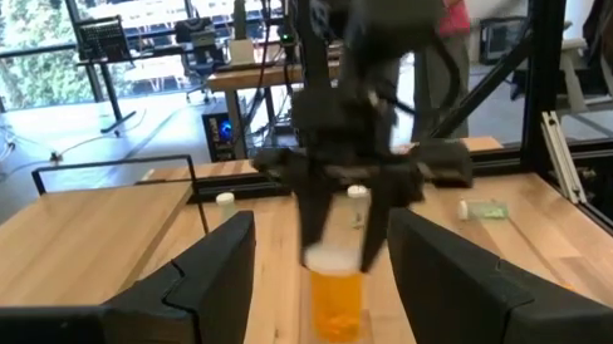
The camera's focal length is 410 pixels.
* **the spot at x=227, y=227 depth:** 0.093 m
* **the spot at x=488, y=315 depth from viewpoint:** 0.065 m
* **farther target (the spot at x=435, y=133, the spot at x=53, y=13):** The spot at x=53, y=13
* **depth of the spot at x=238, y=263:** 0.083 m
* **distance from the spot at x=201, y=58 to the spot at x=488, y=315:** 3.968 m
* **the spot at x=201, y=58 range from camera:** 3.741 m
